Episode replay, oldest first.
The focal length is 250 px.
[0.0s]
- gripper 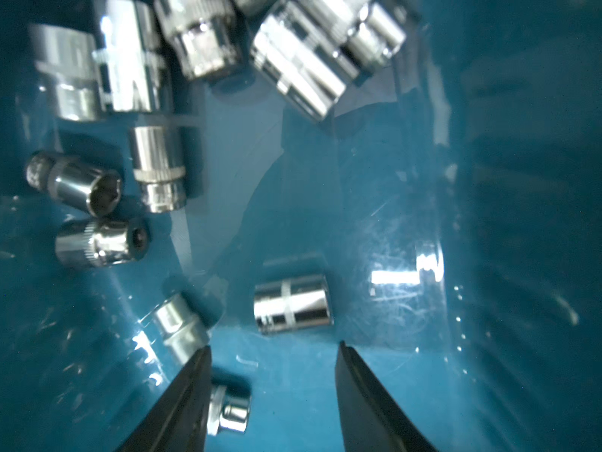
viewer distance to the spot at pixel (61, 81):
6.5 cm
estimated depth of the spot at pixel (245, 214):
9.4 cm
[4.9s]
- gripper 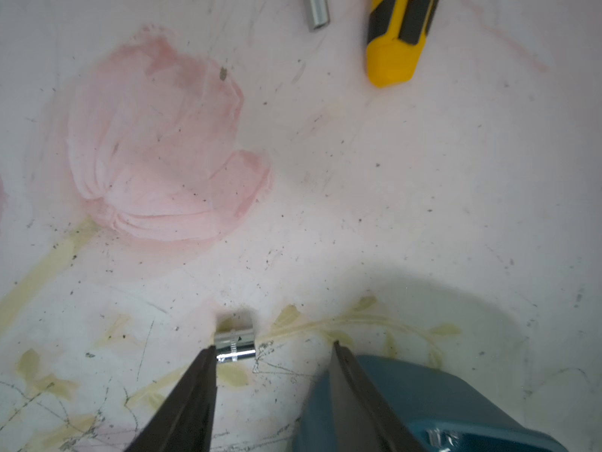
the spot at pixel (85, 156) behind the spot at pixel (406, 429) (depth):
6.3 cm
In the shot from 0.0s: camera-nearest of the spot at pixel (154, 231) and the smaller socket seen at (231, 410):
the spot at pixel (154, 231)
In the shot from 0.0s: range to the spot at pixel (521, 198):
6.7 cm
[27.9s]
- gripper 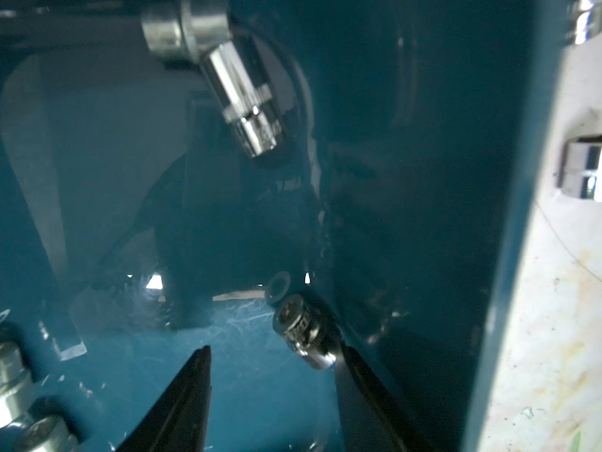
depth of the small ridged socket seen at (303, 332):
10.8 cm
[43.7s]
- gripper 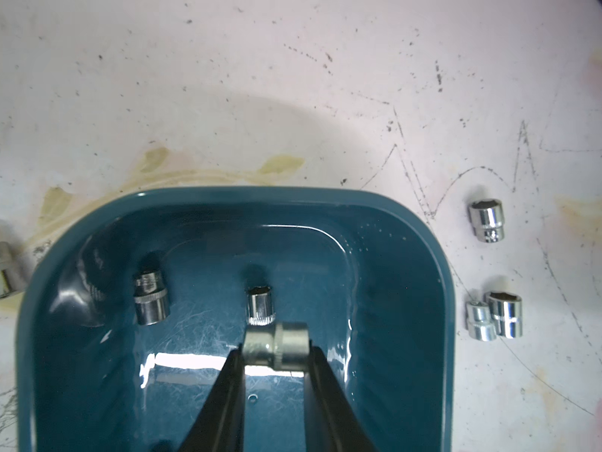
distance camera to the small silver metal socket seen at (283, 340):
8.7 cm
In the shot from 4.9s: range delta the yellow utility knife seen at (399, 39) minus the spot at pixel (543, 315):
-9.5 cm
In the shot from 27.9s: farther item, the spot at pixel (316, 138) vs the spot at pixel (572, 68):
the spot at pixel (572, 68)
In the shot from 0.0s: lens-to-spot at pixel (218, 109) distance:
8.2 cm
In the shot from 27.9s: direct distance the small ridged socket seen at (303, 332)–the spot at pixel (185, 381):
4.9 cm
